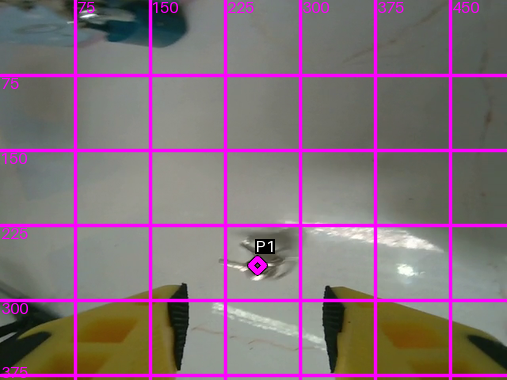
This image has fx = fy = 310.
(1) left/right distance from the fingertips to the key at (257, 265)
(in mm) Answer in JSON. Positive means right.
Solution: {"right_mm": 1}
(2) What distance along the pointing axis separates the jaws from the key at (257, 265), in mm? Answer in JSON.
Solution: {"value_mm": 56}
